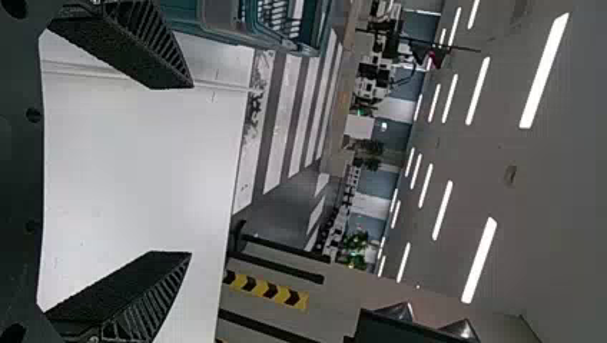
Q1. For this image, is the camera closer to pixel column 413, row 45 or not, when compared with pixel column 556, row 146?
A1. No

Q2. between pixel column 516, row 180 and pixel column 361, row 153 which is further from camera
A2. Pixel column 361, row 153

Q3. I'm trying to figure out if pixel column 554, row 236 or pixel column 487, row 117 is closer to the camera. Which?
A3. Pixel column 554, row 236

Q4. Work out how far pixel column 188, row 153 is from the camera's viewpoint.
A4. 0.50 m

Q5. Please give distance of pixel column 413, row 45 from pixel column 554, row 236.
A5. 4.47 m

